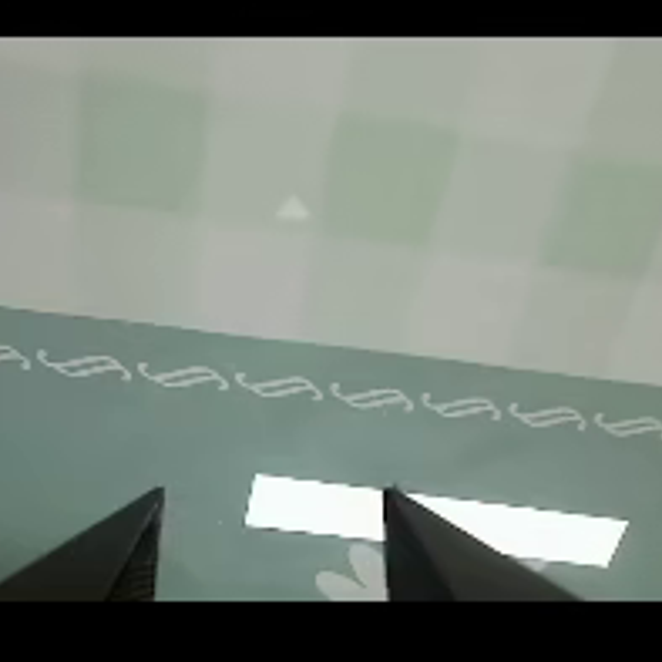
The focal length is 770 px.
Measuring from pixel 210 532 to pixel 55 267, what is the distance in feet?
0.410

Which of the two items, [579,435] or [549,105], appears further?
[579,435]

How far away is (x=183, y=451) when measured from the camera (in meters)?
0.293

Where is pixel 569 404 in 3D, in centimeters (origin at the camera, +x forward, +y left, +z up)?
(30.9, -9.3, -2.9)

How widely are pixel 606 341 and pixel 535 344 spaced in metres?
0.027

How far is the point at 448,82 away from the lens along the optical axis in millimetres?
251

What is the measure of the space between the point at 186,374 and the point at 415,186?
105mm

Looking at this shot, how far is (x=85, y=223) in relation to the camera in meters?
0.251

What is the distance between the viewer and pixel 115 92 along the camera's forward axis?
0.236 m

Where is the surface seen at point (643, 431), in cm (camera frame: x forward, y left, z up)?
(31.9, -12.4, -4.1)

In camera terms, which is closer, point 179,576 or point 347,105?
point 347,105

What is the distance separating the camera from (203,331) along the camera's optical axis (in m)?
0.274

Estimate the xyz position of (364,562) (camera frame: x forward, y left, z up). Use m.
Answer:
(0.326, -0.014, -0.099)

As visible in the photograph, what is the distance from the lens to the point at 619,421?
12.43 inches

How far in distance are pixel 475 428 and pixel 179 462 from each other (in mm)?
116

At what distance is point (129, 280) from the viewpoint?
0.860 feet

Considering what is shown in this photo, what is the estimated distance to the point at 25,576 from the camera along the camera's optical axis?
0.440ft

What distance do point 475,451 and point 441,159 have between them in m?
0.118

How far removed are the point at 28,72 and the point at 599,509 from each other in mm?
274

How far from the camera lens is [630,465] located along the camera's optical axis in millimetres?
325
